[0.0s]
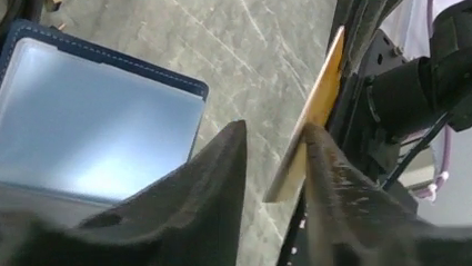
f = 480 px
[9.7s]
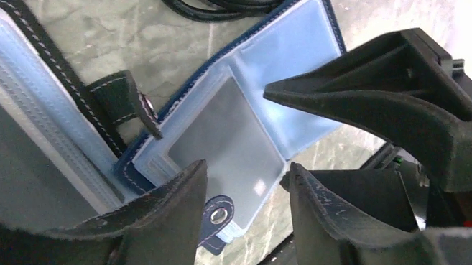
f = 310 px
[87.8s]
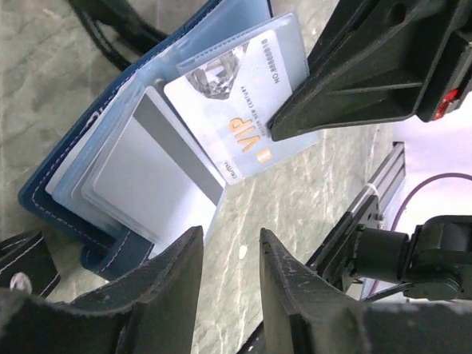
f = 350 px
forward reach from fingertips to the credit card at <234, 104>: 0.059 m
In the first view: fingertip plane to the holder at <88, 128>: 0.042 m
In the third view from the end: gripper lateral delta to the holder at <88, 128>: left 0.093 m
